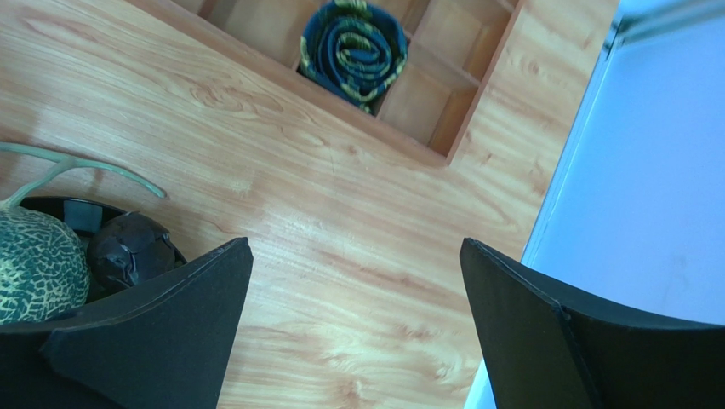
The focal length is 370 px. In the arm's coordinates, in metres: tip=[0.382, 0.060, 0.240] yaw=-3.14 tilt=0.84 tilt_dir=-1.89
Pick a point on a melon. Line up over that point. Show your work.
Melon: at (34, 264)
Where the gripper would land: (282, 199)
Offset right in the picture ≈ -0.158 m
Offset up in the picture ≈ -0.024 m
Picture right, in the arm's axes = (cos(yaw), sin(yaw)) = (cos(-3.14), sin(-3.14)) = (-1.000, -0.002)
Picture up, in the arm's axes = (-sin(yaw), cos(yaw)) = (0.002, -1.000)
Move = offset right × picture right + offset up × picture up = -0.158 × (-1.000, -0.002) + (-0.024) × (0.002, -1.000) = (0.158, 0.024) m
Goal = tip + move = (0.382, 0.060) + (0.158, 0.024) = (0.540, 0.084) m
Distance to move = √(0.158² + 0.024²) = 0.160 m
Already lined up (within 0.02 m)? 0.160 ≥ 0.02, so no
